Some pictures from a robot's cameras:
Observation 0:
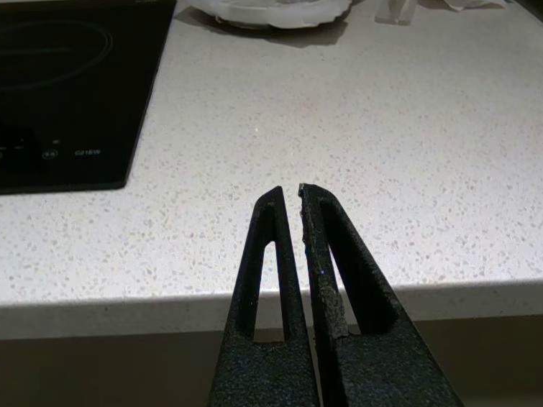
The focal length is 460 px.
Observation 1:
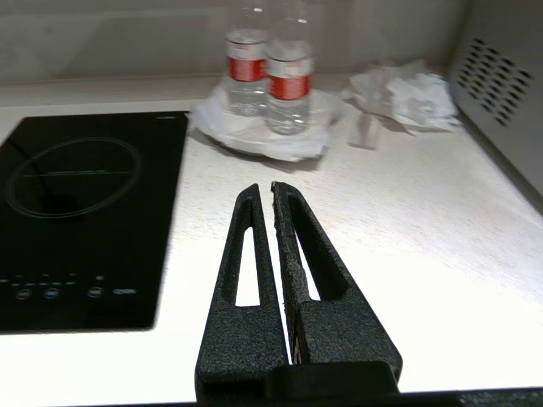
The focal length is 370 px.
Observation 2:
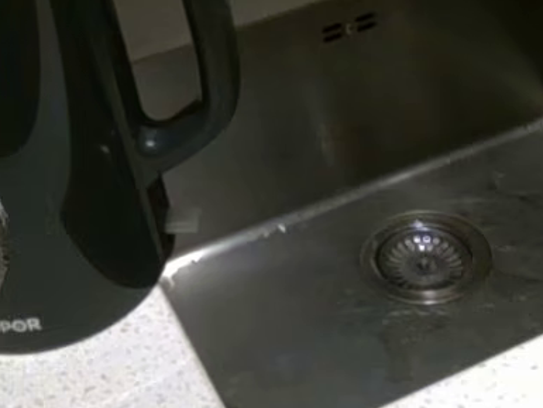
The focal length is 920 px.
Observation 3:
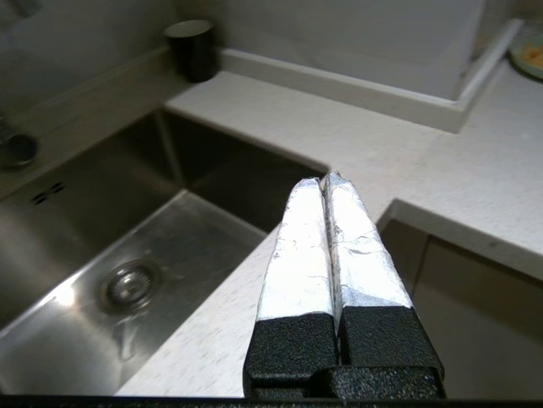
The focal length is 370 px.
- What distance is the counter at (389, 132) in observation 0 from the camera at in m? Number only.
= 0.406
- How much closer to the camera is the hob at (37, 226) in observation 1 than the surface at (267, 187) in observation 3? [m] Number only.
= 0.214
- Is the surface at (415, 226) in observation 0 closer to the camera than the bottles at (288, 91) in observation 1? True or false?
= True
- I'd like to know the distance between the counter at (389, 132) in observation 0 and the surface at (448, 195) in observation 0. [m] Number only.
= 0.088
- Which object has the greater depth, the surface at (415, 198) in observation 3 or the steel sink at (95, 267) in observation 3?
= steel sink at (95, 267) in observation 3
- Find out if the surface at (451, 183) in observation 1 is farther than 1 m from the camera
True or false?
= False
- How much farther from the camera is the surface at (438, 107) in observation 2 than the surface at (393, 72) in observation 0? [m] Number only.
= 0.389
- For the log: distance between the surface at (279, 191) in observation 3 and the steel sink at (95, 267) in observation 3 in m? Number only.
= 0.373
